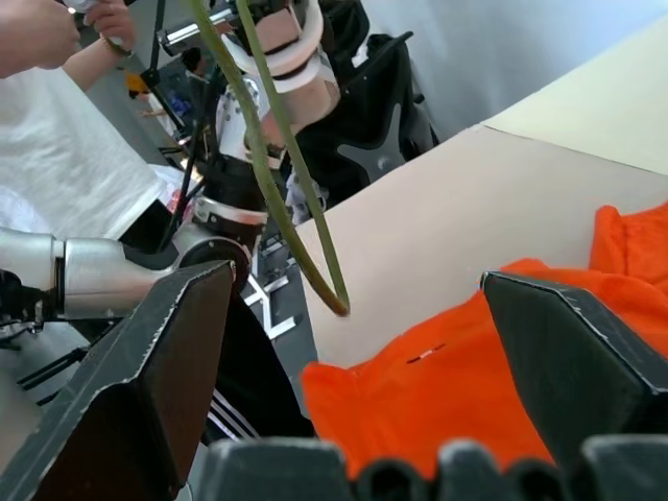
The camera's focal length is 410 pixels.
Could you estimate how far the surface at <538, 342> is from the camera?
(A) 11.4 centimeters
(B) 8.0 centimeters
(B) 8.0 centimeters

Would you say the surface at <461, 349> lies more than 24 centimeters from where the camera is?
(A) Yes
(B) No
(A) Yes

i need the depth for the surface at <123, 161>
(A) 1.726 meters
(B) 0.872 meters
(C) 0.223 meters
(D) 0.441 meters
(B) 0.872 meters

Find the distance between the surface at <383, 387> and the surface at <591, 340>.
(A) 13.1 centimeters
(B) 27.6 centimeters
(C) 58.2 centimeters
(B) 27.6 centimeters

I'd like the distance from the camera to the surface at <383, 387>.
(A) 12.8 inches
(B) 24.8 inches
(A) 12.8 inches

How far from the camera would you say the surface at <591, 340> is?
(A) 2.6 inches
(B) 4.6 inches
(A) 2.6 inches

